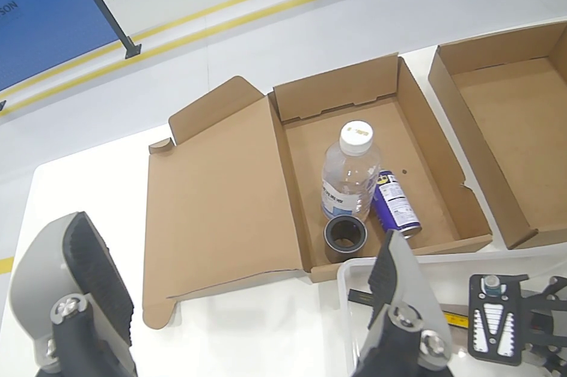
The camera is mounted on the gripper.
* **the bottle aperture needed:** 56 millimetres
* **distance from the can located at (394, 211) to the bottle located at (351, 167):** 121 millimetres
